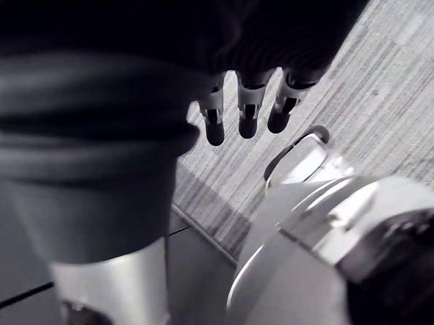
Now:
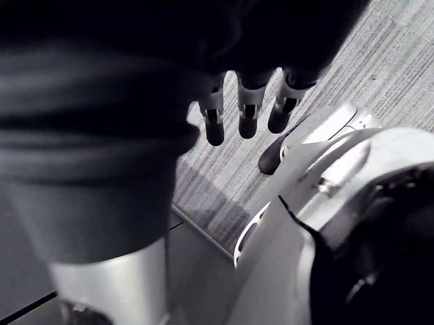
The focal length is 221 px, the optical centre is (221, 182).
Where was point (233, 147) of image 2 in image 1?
[239, 158]
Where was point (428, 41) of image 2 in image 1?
[427, 58]
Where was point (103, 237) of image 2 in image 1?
on the gripper
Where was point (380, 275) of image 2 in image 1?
moved
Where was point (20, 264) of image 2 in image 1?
[31, 246]
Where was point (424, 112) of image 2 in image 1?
[427, 125]
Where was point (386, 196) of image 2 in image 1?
moved
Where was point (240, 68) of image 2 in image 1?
on the gripper
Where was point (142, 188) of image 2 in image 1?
on the gripper
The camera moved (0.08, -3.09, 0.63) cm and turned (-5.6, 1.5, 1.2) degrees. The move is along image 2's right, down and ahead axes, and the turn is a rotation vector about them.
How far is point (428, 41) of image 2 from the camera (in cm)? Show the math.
In image 1: (427, 58)
Lens distortion: too large to triangulate
Depth by eye ≈ 46.5 cm
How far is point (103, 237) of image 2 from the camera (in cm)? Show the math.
In image 1: it moves with the camera, so can't triangulate
Depth by eye ≈ 6.3 cm
